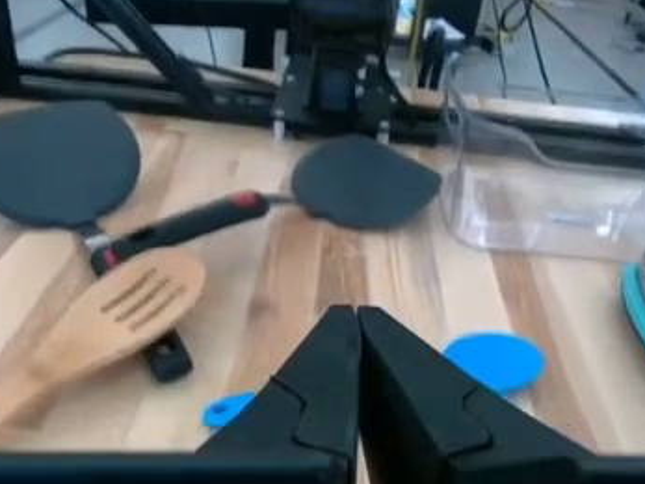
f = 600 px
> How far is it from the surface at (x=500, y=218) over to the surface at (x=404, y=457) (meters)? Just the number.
0.463
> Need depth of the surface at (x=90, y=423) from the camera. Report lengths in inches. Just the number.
12.1
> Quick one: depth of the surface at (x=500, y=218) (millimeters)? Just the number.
511
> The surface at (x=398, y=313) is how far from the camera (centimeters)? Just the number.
40.8
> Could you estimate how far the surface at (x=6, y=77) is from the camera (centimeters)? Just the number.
62.5
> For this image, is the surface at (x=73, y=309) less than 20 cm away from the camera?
No
